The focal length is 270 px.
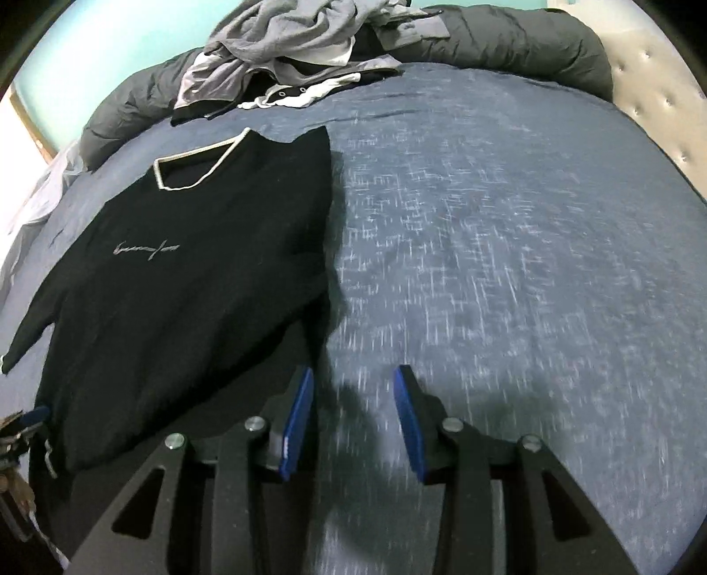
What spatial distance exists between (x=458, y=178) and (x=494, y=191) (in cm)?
3.6

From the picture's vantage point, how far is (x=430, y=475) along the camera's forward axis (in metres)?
0.06

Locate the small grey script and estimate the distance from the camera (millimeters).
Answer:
(146, 249), 219 millimeters

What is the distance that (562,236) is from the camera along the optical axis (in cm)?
17.1

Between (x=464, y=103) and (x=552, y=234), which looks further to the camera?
(x=464, y=103)

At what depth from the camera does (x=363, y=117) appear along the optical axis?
1.002 feet

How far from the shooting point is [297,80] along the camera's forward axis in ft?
1.20

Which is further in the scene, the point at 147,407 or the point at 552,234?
the point at 552,234

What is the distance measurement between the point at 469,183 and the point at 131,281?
33.8 cm

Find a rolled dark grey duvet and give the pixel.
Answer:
(508, 44)

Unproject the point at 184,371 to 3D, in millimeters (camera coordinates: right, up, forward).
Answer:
(-109, -44, 147)

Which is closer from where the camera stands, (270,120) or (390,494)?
(390,494)

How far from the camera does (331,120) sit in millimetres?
313

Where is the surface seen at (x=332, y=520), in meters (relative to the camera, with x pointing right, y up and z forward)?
(-0.012, -0.122, 0.116)

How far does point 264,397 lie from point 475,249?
0.568ft

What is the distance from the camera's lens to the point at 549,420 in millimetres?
116

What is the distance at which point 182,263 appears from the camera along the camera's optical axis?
20.3 cm

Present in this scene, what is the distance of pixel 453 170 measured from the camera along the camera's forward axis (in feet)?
0.74

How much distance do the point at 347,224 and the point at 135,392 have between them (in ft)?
0.70
